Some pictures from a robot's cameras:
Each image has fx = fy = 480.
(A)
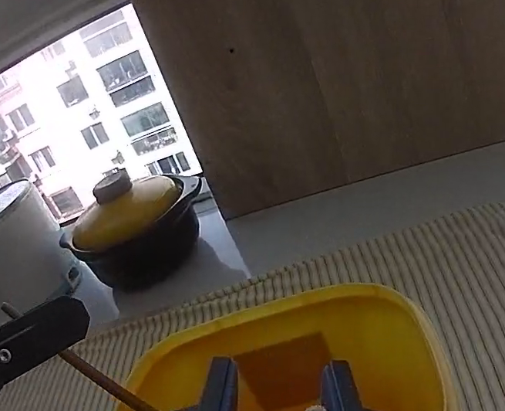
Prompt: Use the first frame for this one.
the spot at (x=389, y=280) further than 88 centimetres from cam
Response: no

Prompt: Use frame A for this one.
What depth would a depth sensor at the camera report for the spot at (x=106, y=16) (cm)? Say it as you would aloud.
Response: sixty-one centimetres

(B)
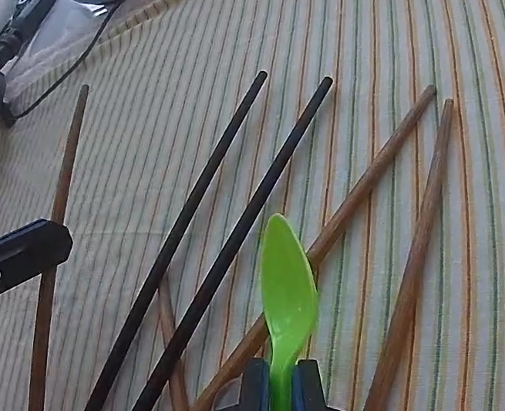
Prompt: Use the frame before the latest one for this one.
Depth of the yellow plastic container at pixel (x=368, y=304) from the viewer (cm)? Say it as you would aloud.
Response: twenty-one centimetres

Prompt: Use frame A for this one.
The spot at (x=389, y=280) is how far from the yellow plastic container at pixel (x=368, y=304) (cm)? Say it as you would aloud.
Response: twenty-one centimetres

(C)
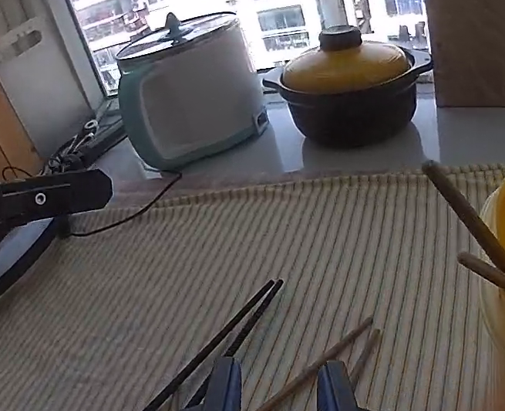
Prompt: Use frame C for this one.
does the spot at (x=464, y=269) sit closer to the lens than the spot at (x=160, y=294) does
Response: yes

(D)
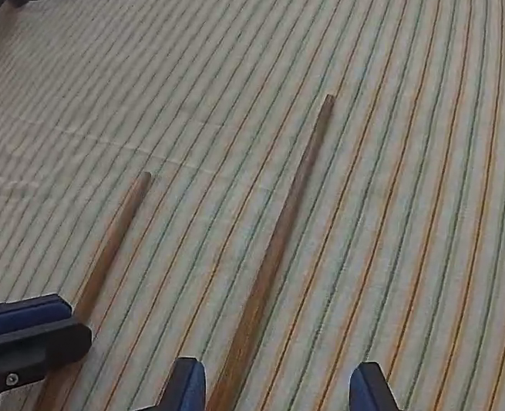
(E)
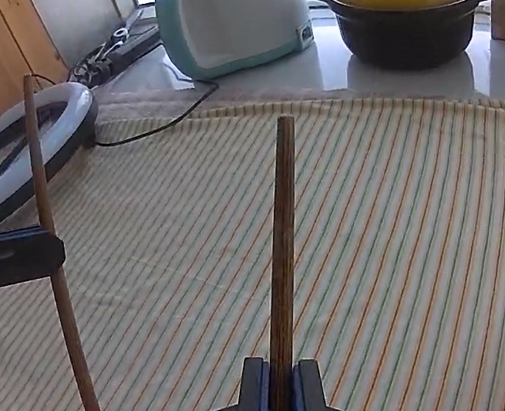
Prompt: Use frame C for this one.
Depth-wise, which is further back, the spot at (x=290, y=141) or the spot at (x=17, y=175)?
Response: the spot at (x=17, y=175)

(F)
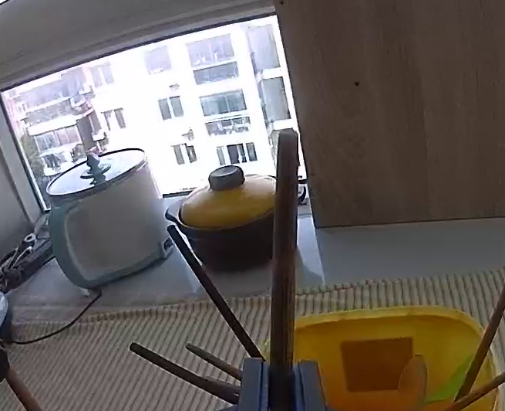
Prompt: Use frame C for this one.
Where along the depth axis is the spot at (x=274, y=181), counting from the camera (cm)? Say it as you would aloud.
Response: fifty centimetres

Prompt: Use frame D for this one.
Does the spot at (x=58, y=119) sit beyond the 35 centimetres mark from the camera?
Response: no

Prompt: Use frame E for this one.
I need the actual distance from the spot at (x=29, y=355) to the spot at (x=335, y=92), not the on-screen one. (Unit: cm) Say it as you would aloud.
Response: thirty-six centimetres

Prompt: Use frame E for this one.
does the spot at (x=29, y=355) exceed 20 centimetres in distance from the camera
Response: yes

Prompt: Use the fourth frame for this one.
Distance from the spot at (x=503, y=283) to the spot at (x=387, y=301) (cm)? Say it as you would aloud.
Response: four centimetres

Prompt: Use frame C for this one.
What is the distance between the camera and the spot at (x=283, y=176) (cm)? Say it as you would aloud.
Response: fifty centimetres

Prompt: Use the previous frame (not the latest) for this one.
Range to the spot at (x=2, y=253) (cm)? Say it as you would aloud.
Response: sixteen centimetres

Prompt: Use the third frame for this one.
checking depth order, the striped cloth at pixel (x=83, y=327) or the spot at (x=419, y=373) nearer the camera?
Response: the spot at (x=419, y=373)

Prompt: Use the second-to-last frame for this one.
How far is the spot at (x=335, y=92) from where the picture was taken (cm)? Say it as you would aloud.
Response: forty-six centimetres

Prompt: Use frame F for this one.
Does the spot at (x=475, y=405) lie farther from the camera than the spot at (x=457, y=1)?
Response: no

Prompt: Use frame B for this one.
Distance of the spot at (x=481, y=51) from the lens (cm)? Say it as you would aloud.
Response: eighteen centimetres

